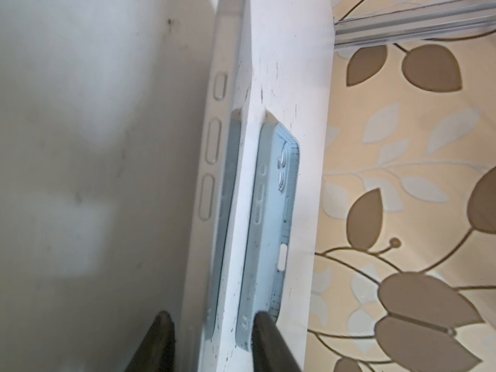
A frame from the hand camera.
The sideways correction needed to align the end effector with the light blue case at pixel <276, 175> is 2.0 inches right.
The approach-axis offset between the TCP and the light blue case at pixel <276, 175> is 4.9 inches.
